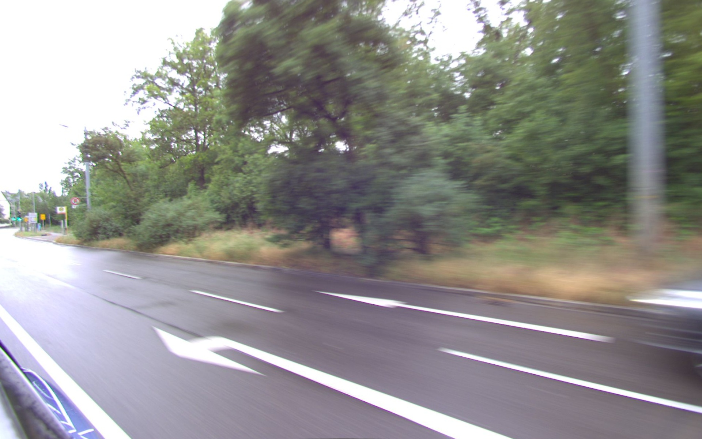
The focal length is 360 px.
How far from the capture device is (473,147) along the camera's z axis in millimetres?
14427

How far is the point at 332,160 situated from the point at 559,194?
28.9 ft

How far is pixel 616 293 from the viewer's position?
574cm

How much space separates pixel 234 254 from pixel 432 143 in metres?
7.97

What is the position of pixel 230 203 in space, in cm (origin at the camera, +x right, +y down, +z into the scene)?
(-798, -101, 2534)

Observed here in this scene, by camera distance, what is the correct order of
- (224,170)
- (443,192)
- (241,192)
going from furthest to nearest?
(224,170) → (241,192) → (443,192)

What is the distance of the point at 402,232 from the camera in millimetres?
8743

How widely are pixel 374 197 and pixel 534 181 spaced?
7745 millimetres

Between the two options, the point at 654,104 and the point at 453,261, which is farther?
the point at 453,261

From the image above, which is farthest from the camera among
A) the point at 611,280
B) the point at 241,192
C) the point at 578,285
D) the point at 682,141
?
the point at 241,192

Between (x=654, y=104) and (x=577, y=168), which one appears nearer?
(x=654, y=104)

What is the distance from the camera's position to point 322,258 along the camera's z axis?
1045cm

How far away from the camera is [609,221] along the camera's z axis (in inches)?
469

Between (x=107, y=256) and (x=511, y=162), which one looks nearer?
(x=511, y=162)

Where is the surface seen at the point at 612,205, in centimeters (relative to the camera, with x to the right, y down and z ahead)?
(880, -41, 1199)

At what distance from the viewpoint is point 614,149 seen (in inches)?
455

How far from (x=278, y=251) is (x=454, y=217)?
6.38 meters

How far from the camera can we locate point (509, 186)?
13.8 meters

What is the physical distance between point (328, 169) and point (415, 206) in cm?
268

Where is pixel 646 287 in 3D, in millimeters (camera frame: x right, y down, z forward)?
(4691, 1047, 5676)

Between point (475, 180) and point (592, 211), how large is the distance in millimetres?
4799

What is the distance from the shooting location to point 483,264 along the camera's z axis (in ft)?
26.6

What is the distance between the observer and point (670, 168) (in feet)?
38.6
